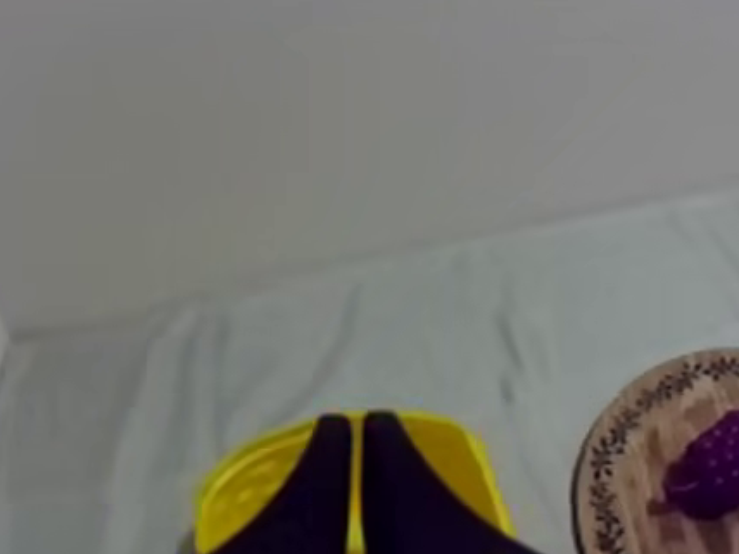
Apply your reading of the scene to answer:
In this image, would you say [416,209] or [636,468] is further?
[416,209]

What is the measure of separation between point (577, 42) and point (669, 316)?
0.279 m

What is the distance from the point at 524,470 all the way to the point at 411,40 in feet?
1.263

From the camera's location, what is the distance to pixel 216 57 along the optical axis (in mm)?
563

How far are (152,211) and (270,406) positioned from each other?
0.748 feet

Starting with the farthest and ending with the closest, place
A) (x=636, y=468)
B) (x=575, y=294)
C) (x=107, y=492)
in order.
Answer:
(x=575, y=294)
(x=107, y=492)
(x=636, y=468)

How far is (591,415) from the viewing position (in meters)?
0.539

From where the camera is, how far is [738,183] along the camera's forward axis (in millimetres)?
711

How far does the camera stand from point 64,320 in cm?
70.8

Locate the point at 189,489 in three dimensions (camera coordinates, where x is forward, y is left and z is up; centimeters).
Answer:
(55.2, 15.8, -18.7)

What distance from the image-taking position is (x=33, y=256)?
0.652 m

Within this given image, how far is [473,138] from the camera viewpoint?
25.53 inches

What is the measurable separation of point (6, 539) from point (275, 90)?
1.635 feet

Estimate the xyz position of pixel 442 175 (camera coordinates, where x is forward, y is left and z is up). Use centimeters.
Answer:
(66.7, -7.4, 10.2)

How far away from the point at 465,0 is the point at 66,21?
0.359 m

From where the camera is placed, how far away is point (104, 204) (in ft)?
2.071

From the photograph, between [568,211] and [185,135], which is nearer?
[185,135]

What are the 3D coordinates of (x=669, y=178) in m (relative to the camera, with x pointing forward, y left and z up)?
(0.705, -0.343, 0.112)

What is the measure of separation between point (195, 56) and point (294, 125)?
114 mm

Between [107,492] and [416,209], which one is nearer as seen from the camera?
[107,492]

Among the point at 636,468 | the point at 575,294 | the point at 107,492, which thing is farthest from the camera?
the point at 575,294

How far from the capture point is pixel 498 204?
0.699 metres

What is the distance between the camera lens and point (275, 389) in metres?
0.619
